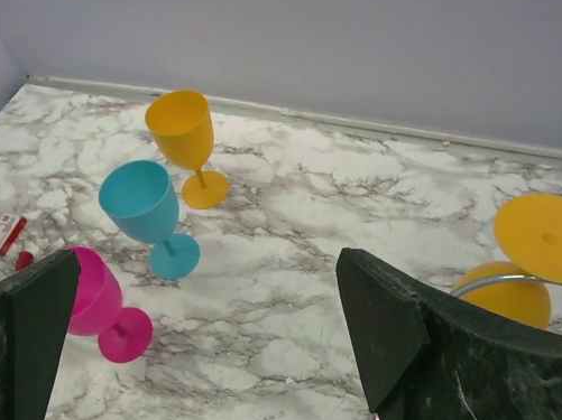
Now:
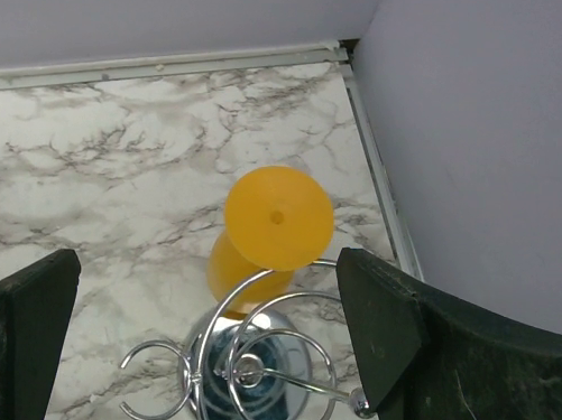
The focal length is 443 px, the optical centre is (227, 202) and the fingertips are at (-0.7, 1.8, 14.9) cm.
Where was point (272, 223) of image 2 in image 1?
[543, 241]
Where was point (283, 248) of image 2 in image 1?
[552, 263]
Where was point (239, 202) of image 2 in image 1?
[512, 215]
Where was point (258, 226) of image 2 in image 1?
[526, 237]
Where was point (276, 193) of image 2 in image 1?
[552, 218]
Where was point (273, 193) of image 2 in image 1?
[549, 217]
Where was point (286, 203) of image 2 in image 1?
[561, 229]
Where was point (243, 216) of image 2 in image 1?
[514, 229]
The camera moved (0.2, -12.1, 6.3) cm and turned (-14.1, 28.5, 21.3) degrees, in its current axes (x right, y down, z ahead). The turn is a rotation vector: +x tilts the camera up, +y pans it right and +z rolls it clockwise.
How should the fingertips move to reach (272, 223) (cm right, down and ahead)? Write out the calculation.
Same point in image 1: (543, 241)
Lens distortion: small
Corrected for the turn = (543, 241) rotated by (14.1, -28.5, -21.3) degrees = (265, 71)
Parallax in y = 71 − 223 = -152 px
Pixels from centre = 71 − 202 = -131 px
Depth = (focal length × move down − pixels from centre × move ahead) / parallax = (443 × (-12.1) − (-131) × 6.3) / (-152) = (-5360.3 − (-825.3)) / (-152) = -4535 / (-152) = 29.8 cm
Right of the camera = (x − centre x) × depth / focal length = (272 − 227) × 29.8 / 443 = 3.0 cm
Down from the camera = (y − centre y) × depth / focal length = (223 − 202) × 29.8 / 443 = 1.4 cm
Offset = (right, down, depth) − fingertips = (3.0, 1.4, 29.8) − (-0.7, 1.8, 14.9) = (3.7, -0.4, 14.9) cm
If I closed now, would that point be between the fingertips? no
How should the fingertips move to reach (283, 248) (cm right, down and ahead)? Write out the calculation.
Same point in image 1: (552, 263)
Lens distortion: small
Corrected for the turn = (552, 263) rotated by (14.1, -28.5, -21.3) degrees = (275, 87)
Parallax in y = 87 − 248 = -161 px
Pixels from centre = 87 − 202 = -115 px
Depth = (focal length × move down − pixels from centre × move ahead) / parallax = (443 × (-12.1) − (-115) × 6.3) / (-161) = (-5360.3 − (-724.5)) / (-161) = -4635.8 / (-161) = 28.8 cm
Right of the camera = (x − centre x) × depth / focal length = (283 − 227) × 28.8 / 443 = 3.6 cm
Down from the camera = (y − centre y) × depth / focal length = (248 − 202) × 28.8 / 443 = 3.0 cm
Offset = (right, down, depth) − fingertips = (3.6, 3.0, 28.8) − (-0.7, 1.8, 14.9) = (4.3, 1.2, 13.9) cm
If I closed now, would that point be between the fingertips? no
